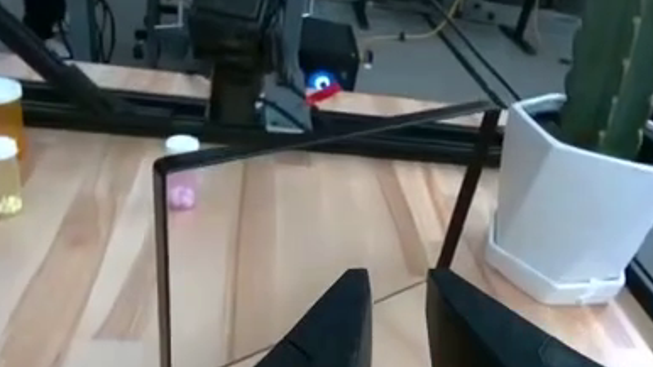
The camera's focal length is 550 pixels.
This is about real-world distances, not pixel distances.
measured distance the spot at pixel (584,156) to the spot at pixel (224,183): 32.1 centimeters.
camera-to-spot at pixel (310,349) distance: 7.1 centimeters.
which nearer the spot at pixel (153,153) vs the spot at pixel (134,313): The spot at pixel (134,313).
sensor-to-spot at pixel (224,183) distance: 53.3 centimeters.
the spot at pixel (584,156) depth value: 37.5 centimeters.
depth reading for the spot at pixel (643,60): 37.3 centimeters.
